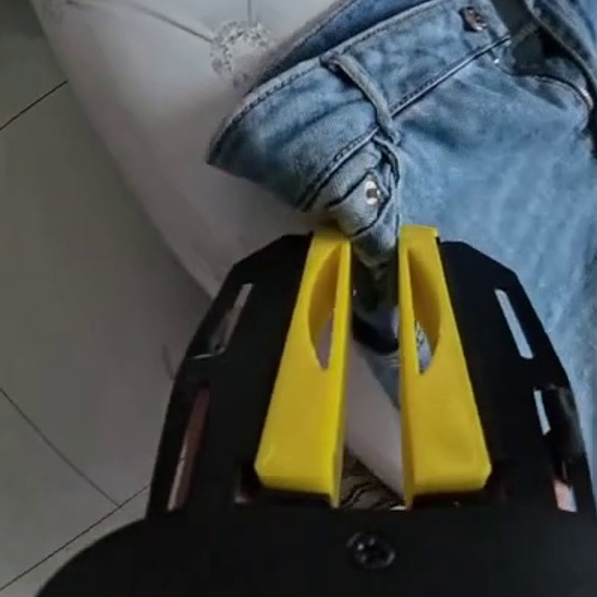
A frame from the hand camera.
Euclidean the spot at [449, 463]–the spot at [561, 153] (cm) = 23.7
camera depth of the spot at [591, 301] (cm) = 25.0
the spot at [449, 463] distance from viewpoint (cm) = 6.6
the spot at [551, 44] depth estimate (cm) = 20.5
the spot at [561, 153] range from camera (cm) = 21.8
